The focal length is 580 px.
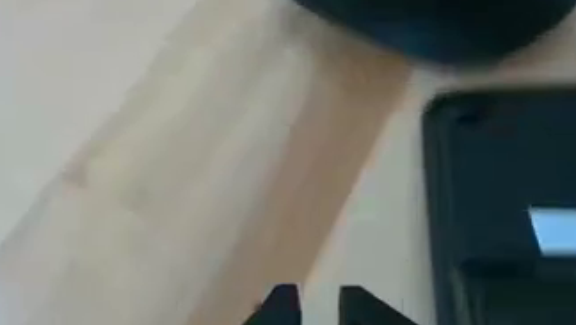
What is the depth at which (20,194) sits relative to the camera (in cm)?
18.9

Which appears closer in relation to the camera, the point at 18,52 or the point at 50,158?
the point at 50,158

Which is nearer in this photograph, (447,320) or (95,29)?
(447,320)

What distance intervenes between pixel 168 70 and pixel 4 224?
8.2cm

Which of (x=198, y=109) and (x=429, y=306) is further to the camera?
(x=198, y=109)

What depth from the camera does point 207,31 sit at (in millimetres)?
233

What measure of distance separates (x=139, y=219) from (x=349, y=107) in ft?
0.262

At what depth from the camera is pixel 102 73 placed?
0.222 metres

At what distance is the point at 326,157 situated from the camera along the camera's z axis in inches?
7.42

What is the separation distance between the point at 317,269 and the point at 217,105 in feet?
0.244

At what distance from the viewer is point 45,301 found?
164 millimetres

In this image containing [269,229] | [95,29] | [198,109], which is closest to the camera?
[269,229]

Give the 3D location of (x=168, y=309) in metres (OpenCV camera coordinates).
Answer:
(-0.034, 0.042, 0.159)

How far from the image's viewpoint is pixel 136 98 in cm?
21.3

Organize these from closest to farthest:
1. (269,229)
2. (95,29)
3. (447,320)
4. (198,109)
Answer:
(447,320)
(269,229)
(198,109)
(95,29)

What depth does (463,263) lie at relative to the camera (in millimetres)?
148

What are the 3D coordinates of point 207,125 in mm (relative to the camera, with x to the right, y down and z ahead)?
(-28, -13, 202)

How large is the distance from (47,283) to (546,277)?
13.8cm

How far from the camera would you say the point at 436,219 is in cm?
16.3

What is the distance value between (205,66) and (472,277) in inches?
4.97

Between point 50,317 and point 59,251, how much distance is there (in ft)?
0.072

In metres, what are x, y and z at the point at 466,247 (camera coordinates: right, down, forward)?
(0.047, 0.023, 0.151)

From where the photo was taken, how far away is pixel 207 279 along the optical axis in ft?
0.539
